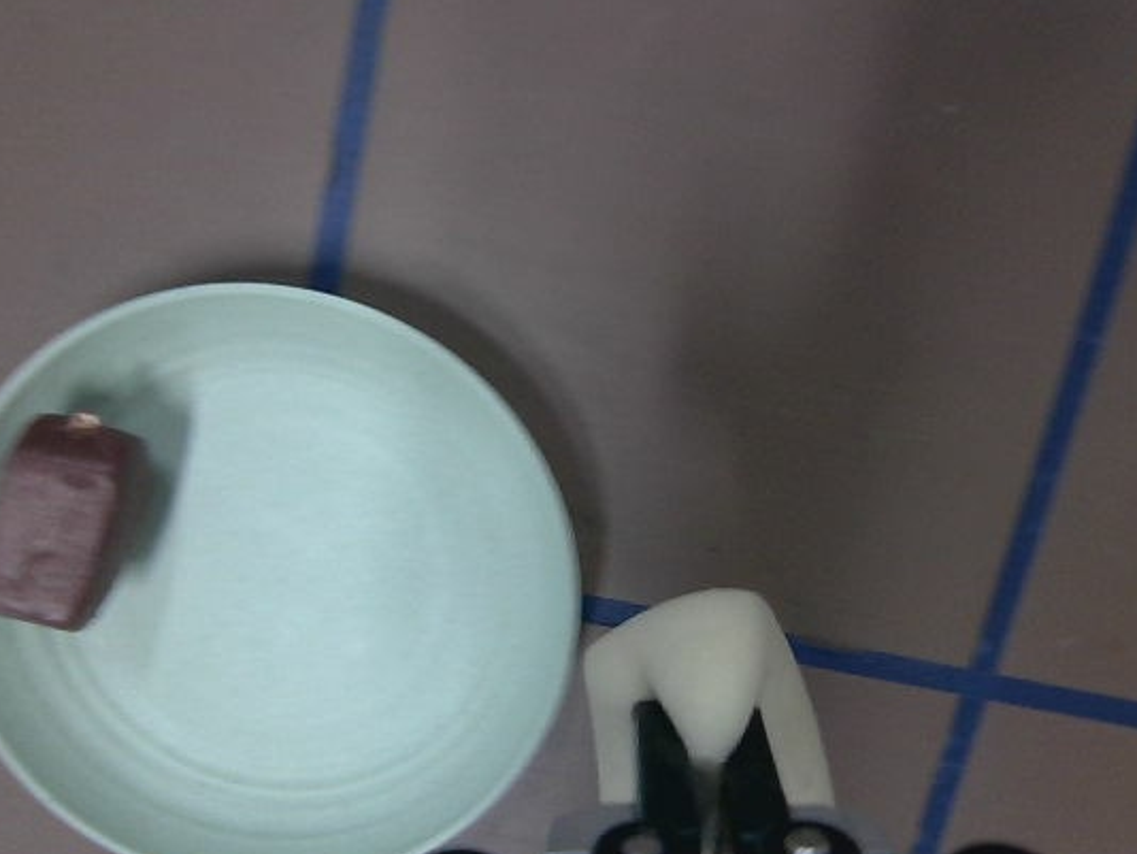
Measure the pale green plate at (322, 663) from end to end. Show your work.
Physical span ≈ 19.5 cm
Edge pixels: (30, 359), (482, 811)
Apparent span = sqrt((482 - 30)^2 + (811 - 359)^2) = 639 px
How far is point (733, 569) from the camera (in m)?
0.33
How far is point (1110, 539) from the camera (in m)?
0.33
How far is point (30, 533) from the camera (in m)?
0.28
